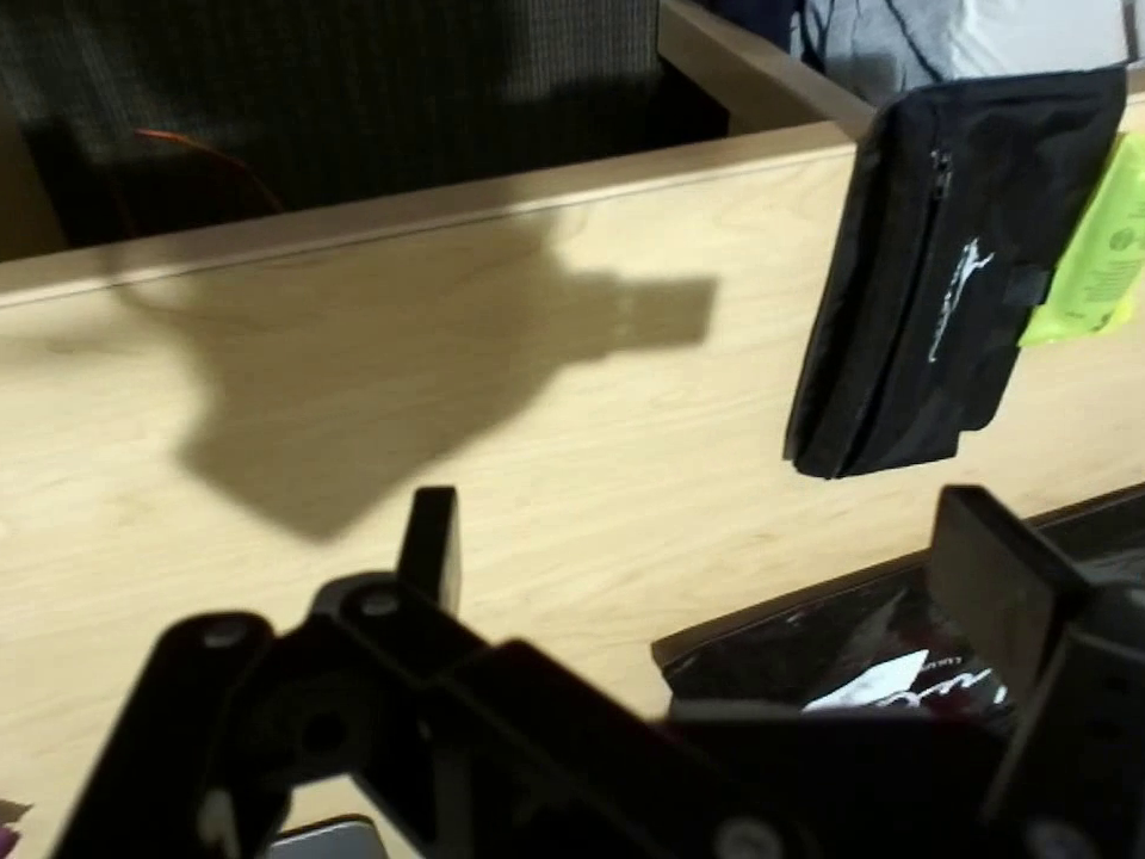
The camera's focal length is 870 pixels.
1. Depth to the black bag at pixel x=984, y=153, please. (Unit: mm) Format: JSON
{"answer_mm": 313}
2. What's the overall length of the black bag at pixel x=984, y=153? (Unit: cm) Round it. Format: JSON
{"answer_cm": 16}
